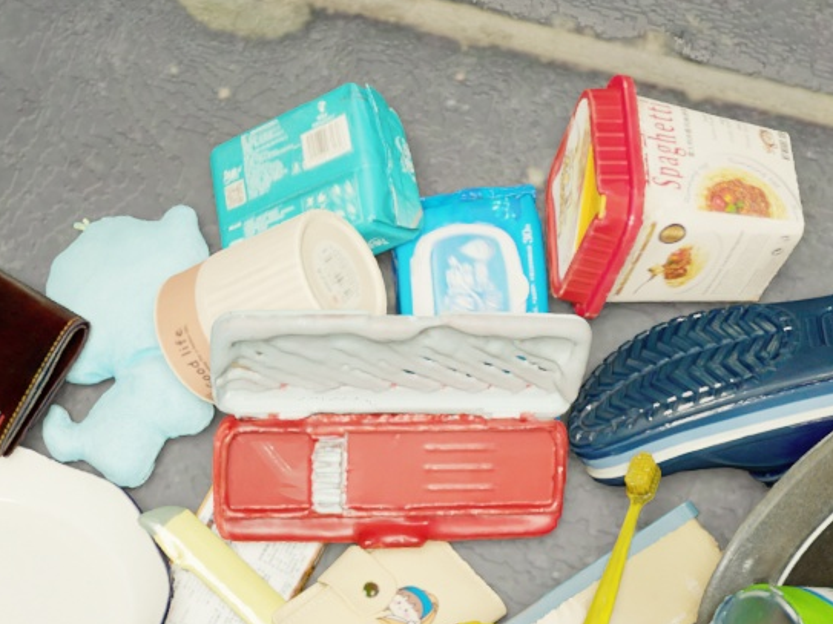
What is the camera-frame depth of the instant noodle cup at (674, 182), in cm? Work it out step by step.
Edges: (544, 197), (800, 197)
Physical size across the line of sight ≈ 14.9 cm
Apparent size = 800 − 544 = 256 px
Focal length ≈ 1410 px
Distance from the camera = focal length × physical size ÷ apparent size = 1410 × 14.9 ÷ 256 = 82.1 cm
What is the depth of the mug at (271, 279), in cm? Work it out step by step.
Edges: (163, 352), (370, 247)
Physical size across the line of sight ≈ 13.2 cm
Apparent size = √((370 − 163)² + (352 − 247)²) = 232 px
Distance from the camera = focal length × physical size ÷ apparent size = 1410 × 13.2 ÷ 232 = 80.2 cm
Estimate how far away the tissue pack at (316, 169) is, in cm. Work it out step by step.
Edges: (211, 170), (415, 170)
Physical size across the line of sight ≈ 12.2 cm
Apparent size = 415 − 211 = 204 px
Distance from the camera = focal length × physical size ÷ apparent size = 1410 × 12.2 ÷ 204 = 84.3 cm
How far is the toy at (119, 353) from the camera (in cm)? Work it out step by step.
Edges: (121, 216), (130, 487)
Physical size across the line of sight ≈ 16.4 cm
Apparent size = √((130 − 121)² + (487 − 216)²) = 271 px
Distance from the camera = focal length × physical size ÷ apparent size = 1410 × 16.4 ÷ 271 = 85.3 cm
